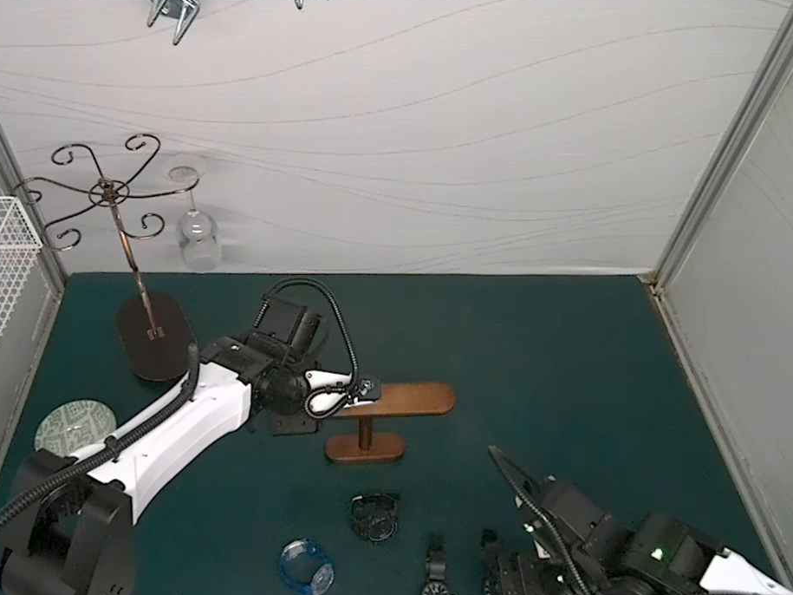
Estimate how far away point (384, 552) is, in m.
0.890
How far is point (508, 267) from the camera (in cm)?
122.9
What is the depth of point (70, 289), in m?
1.242
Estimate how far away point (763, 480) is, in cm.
100.8
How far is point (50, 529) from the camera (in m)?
0.503
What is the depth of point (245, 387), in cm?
61.1
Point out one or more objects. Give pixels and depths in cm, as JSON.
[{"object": "black wire glass holder stand", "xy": [156, 330], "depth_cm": 113.4}, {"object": "chunky black digital watch", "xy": [374, 515], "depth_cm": 87.7}, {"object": "blue translucent watch", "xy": [302, 564], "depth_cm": 88.0}, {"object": "hanging clear wine glass", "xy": [198, 232], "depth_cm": 99.6}]
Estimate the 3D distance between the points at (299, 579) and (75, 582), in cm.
45.2
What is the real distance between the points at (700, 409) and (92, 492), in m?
0.982
